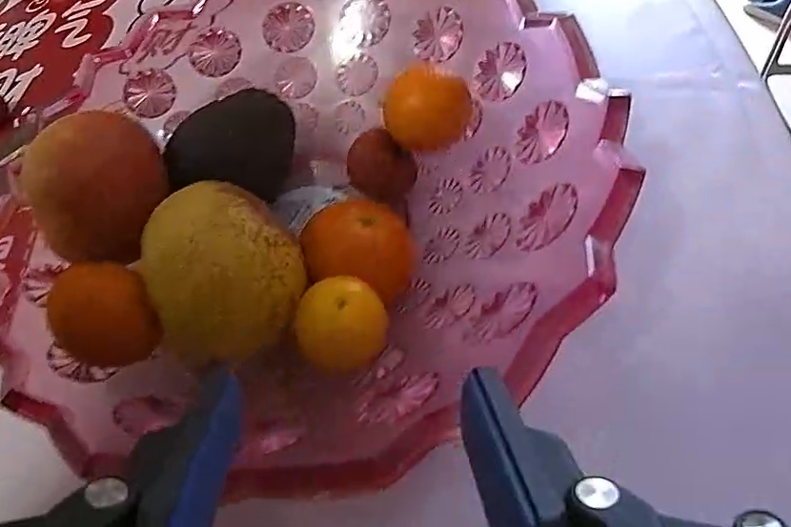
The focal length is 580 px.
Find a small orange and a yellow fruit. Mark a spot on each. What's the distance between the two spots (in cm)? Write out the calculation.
Small orange: at (100, 314), depth ≈ 18.7 cm
Yellow fruit: at (338, 319), depth ≈ 18.9 cm
Difference in the image plane ≈ 8.2 cm
Depth difference = 18.9 - 18.7 = 0.2 cm
Distance = sqrt(difference in the image plane^2 + depth difference^2) = sqrt(8.2^2 + 0.2^2) = 8.2 cm
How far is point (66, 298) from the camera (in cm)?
19.1
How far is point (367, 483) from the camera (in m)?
0.134
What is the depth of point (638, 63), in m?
0.301
